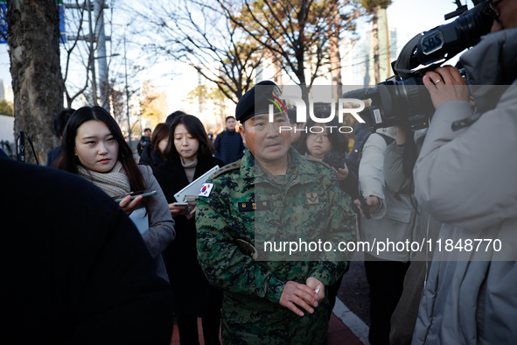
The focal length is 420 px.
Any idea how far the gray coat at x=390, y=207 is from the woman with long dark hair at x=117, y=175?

1.10m.

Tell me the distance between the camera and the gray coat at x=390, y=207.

1.76m.

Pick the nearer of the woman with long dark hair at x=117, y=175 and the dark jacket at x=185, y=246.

The woman with long dark hair.

